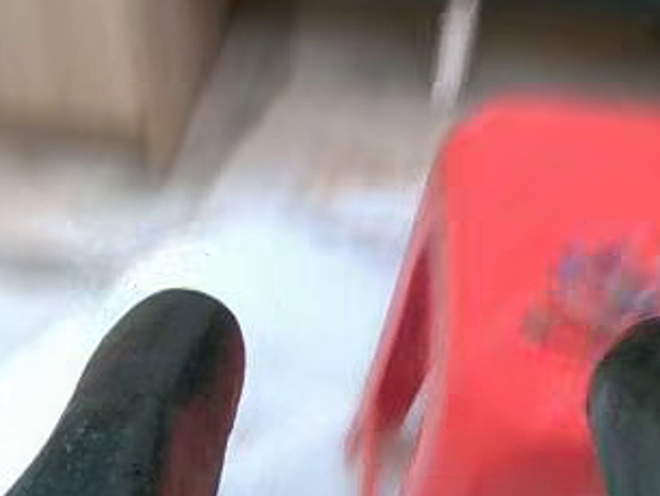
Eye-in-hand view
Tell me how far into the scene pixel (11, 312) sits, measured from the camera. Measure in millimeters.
Looks like 1017 millimeters.
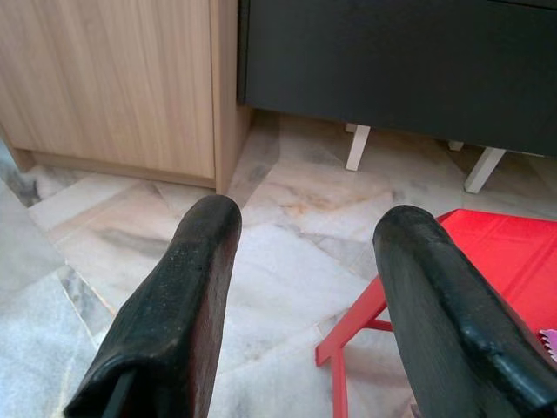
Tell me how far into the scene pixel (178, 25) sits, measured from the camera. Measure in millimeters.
Looks like 666 millimeters.
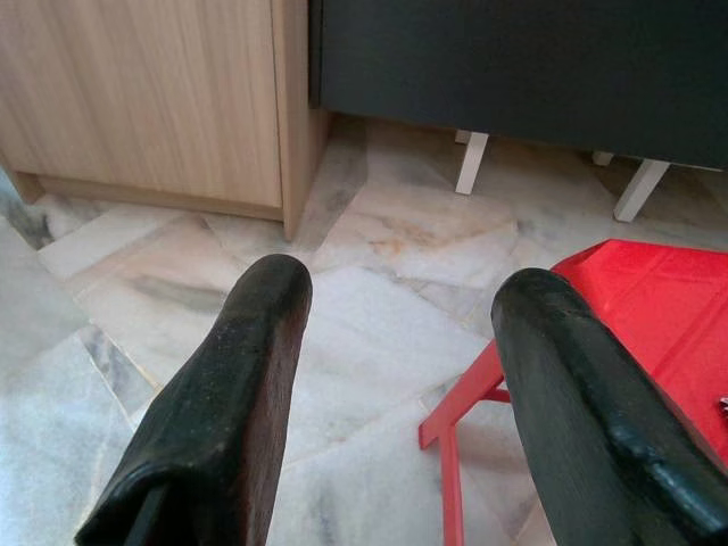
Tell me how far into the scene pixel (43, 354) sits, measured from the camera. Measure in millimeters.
Looks like 748 millimeters.
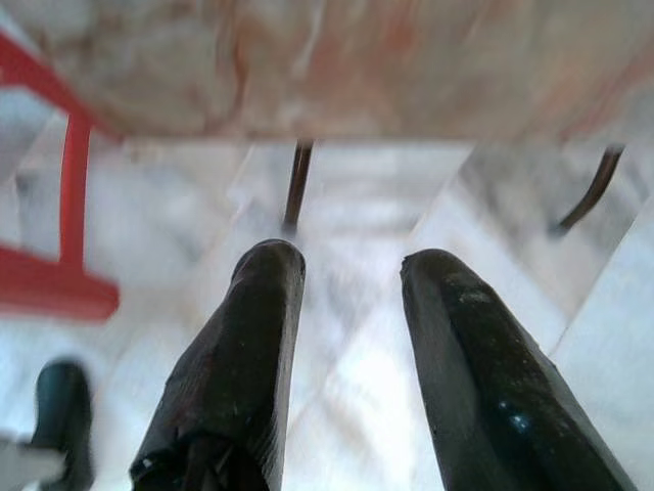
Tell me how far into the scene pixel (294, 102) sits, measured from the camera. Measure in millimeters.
Looks like 386 millimeters.
